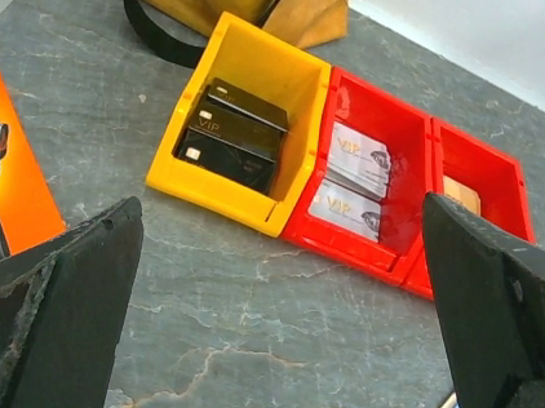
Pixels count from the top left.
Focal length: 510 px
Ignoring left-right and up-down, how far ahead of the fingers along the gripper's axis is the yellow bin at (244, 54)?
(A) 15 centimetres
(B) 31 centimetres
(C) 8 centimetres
(B)

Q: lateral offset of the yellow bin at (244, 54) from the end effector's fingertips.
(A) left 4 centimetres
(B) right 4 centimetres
(A)

